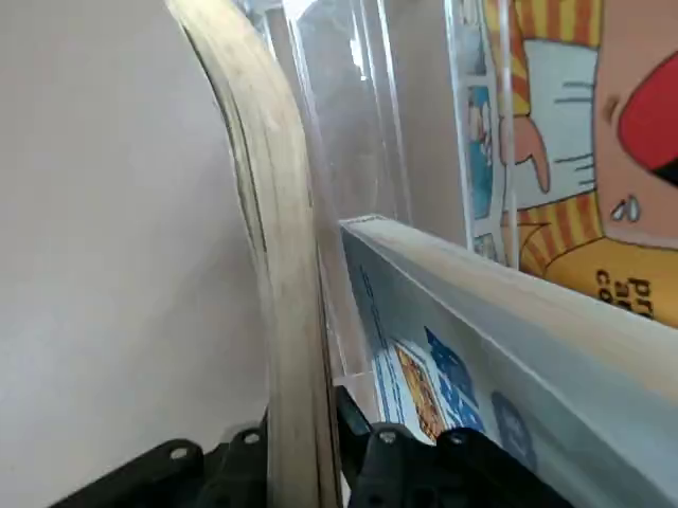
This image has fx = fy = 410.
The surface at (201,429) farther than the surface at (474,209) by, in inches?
The surface at (201,429) is farther by 8.4 inches.
